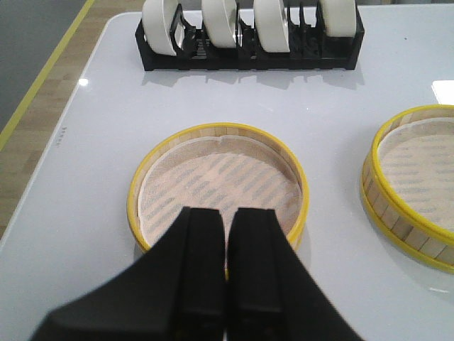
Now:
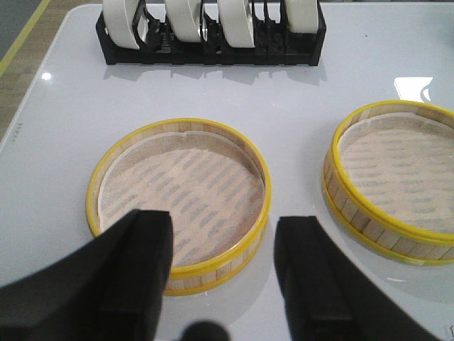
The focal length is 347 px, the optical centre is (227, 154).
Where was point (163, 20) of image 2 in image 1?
[199, 27]
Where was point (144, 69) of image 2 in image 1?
[180, 75]
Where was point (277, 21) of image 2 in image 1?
[313, 25]
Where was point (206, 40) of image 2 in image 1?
[240, 45]
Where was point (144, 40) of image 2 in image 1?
[180, 46]
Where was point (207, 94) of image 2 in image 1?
[242, 98]
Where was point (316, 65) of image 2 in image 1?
[353, 68]
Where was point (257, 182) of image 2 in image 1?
[294, 186]
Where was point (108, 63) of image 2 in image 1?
[146, 69]
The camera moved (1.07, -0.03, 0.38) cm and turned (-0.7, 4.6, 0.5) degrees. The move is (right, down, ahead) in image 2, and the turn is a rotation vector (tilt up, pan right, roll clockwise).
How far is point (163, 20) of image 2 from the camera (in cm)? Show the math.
Match in image 1: (199, 27)
Lens distortion: small
Without the rotation = (199, 27) rotated by (0.7, -4.6, -0.5) degrees = (169, 21)
Disparity in x = 169 - 163 = 6 px, too small to triangulate
Depth by eye ≈ 73.3 cm
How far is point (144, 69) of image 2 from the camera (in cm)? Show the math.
Match in image 1: (180, 75)
Lens distortion: small
Without the rotation = (180, 75) rotated by (0.7, -4.6, -0.5) degrees = (150, 70)
Disparity in x = 150 - 144 = 6 px, too small to triangulate
Depth by eye ≈ 65.1 cm
